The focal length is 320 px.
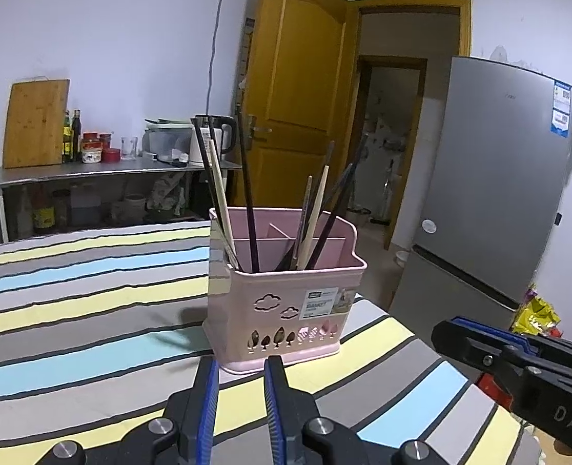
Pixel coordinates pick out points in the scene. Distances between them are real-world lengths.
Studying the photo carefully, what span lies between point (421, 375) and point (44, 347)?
43.1 cm

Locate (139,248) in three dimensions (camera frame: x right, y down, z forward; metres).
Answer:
(-0.255, 0.023, 0.508)

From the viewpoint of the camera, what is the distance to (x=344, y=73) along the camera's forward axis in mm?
1874

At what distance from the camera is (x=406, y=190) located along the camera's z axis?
9.811 feet

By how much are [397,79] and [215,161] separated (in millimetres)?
3566

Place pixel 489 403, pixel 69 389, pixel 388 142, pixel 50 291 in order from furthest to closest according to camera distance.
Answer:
pixel 388 142 > pixel 50 291 > pixel 489 403 > pixel 69 389

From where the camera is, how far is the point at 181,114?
1.657 meters

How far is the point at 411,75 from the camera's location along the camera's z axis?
2905 millimetres

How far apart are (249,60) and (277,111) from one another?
32.8 centimetres

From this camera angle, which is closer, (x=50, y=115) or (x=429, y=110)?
(x=50, y=115)

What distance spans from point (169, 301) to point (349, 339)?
234 mm

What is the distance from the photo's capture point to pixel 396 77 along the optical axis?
10.065ft

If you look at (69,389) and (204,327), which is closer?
(69,389)

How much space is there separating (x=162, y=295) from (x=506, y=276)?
1038 millimetres

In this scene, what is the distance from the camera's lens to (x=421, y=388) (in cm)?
30.5

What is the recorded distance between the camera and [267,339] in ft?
0.970

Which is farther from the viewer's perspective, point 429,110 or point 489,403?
point 429,110

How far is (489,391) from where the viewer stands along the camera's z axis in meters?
0.976

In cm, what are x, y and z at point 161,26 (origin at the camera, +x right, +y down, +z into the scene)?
(-62.4, -118.0, 137.8)

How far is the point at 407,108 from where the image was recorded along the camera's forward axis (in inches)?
129.17

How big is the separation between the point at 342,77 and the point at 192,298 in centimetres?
192.5

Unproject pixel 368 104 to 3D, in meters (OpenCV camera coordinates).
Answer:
(1.031, -1.577, 3.534)

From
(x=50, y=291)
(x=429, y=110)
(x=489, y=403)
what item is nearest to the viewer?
(x=489, y=403)
